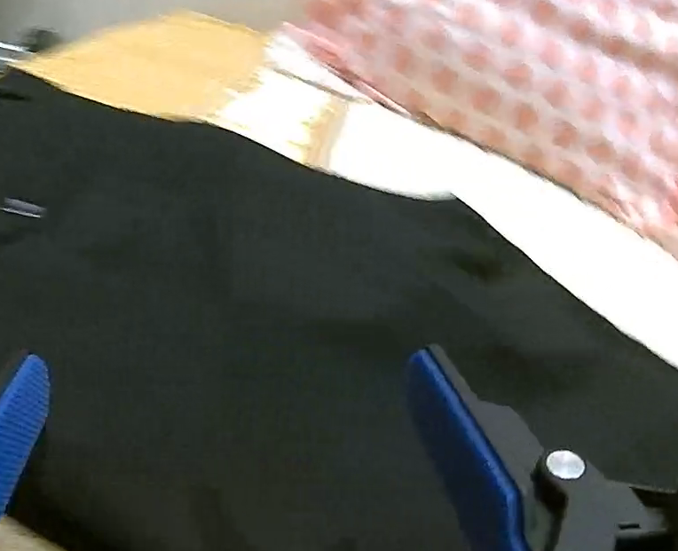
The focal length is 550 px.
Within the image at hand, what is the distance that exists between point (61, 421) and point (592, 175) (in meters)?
0.530

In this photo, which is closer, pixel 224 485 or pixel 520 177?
pixel 224 485

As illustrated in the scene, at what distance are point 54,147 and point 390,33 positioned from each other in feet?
1.208

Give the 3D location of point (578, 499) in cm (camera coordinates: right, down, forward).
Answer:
(3.6, 3.3, 7.1)

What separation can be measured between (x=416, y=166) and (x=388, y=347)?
0.780 ft

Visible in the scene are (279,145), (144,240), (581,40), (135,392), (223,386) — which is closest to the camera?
(135,392)

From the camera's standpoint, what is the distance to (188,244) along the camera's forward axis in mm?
237

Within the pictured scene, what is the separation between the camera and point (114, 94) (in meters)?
0.365

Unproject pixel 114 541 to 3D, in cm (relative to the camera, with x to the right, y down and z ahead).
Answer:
(-5.9, 7.7, 13.3)

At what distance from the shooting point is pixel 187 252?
233mm

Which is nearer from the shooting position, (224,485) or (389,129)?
(224,485)

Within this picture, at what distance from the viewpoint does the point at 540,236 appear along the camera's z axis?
43.1 centimetres

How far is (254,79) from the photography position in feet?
1.557

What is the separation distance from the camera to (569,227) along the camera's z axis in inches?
18.44

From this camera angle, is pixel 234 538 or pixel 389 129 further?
pixel 389 129

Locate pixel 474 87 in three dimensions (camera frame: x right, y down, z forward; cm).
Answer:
(13.8, -17.8, 50.4)

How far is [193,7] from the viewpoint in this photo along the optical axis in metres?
0.641

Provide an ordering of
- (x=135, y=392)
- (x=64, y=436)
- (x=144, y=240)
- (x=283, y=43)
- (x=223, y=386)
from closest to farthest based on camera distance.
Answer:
(x=64, y=436) → (x=135, y=392) → (x=223, y=386) → (x=144, y=240) → (x=283, y=43)

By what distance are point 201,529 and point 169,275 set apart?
110 millimetres

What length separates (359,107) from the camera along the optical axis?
508 millimetres

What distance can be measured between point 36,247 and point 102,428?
3.31 inches

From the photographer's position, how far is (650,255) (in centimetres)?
50.1

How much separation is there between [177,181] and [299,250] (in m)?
0.070
